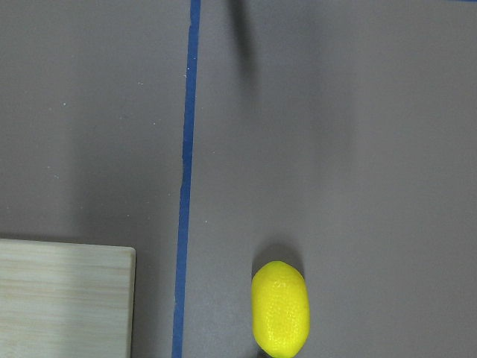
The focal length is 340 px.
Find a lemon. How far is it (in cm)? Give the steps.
Location: (280, 306)
Endpoints: (252, 309), (308, 309)
Apparent size = 308 - 252 = 56 px
Real size: about 5.1 cm
Depth = focal length * real size / apparent size = 340 * 5.1 / 56 = 31.0 cm
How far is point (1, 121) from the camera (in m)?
0.345
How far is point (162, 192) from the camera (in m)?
0.346
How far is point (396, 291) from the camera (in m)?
0.346
